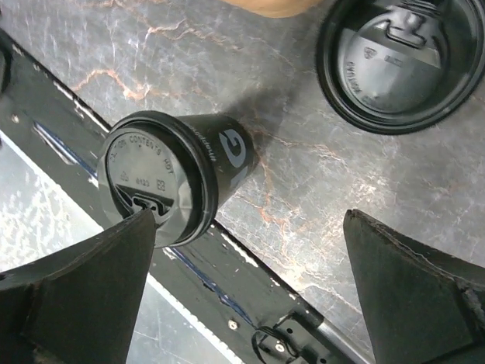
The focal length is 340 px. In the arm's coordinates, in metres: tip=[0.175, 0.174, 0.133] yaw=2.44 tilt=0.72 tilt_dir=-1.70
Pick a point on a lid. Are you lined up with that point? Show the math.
Lid: at (405, 41)
Going straight down, the gripper lands at: (321, 155)
Gap right in the picture ≈ 0.051 m
Gap up in the picture ≈ 0.080 m
Picture right, in the arm's axes = (cos(yaw), sin(yaw)) = (cos(2.44), sin(2.44)) = (-0.764, 0.645)
Picture up, in the arm's axes = (-sin(yaw), cos(yaw)) = (-0.645, -0.764)
Move = gap right · picture right + gap up · picture up = 0.051 · (-0.764, 0.645) + 0.080 · (-0.645, -0.764) = (-0.091, -0.028) m
New position = tip + move = (0.175, 0.174) + (-0.091, -0.028) = (0.084, 0.146) m
Length of the move = √((-0.091)² + (-0.028)²) = 0.095 m
Lined up (within 0.02 m)? 0.095 ≥ 0.02, so no
